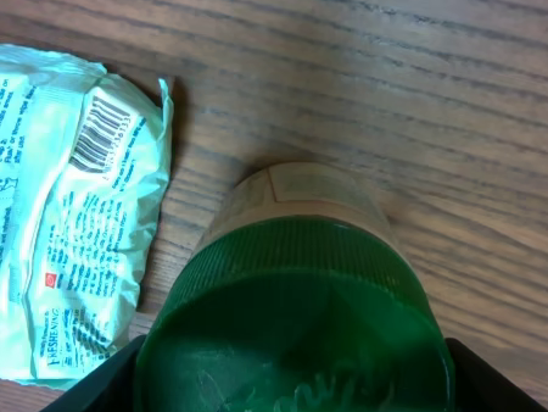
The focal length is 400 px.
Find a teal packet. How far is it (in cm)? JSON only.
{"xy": [48, 135], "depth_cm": 11.7}
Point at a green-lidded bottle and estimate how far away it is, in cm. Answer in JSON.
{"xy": [294, 349], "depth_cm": 7.0}
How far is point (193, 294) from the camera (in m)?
0.069
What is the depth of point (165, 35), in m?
0.132
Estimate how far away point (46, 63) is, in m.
0.125
